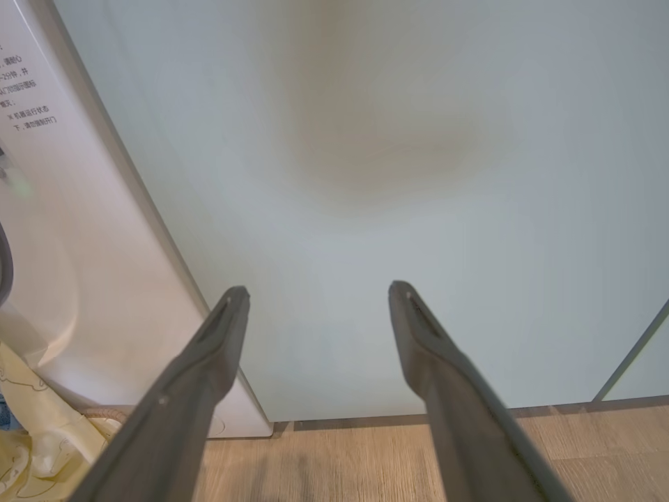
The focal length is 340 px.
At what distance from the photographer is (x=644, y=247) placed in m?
0.266

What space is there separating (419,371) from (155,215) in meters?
0.222

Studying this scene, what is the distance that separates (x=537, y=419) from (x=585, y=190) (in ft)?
1.382

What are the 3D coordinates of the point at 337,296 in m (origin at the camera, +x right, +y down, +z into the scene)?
(0.003, 0.040, 0.294)

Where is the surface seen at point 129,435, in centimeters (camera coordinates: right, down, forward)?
(-3.6, 3.3, 5.8)

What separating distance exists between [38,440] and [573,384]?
2.118ft

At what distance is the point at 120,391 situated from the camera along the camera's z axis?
1.315 ft

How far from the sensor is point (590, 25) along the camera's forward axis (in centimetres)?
16.8

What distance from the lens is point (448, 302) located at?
0.991ft

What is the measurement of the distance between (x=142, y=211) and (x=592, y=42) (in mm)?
286

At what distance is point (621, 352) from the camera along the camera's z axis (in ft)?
1.189

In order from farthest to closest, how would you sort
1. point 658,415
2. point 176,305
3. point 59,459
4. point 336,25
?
1. point 658,415
2. point 59,459
3. point 176,305
4. point 336,25

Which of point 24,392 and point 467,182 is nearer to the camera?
point 467,182

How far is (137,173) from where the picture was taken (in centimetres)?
21.7

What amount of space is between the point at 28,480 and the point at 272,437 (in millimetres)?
311

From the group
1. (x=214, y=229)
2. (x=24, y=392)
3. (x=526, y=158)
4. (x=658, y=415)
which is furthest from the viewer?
(x=658, y=415)

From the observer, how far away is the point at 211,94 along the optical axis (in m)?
0.185

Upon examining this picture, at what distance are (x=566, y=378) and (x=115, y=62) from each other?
0.508m

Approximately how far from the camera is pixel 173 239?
0.248m

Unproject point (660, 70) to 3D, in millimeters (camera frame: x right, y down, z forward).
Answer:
(178, -99, 182)

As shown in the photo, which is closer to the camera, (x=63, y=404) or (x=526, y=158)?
(x=526, y=158)

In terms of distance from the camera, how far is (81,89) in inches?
7.09

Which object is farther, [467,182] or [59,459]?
[59,459]
